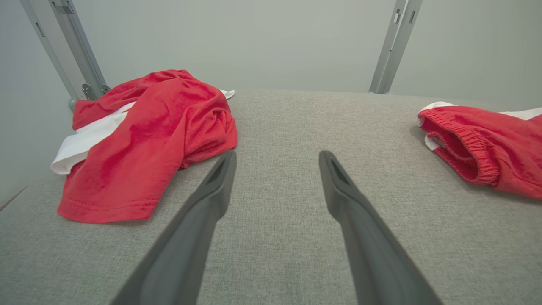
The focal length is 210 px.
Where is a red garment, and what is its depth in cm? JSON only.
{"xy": [175, 130], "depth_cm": 22.1}
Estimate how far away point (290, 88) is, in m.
0.752
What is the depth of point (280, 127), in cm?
29.9
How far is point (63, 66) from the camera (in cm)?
63.7
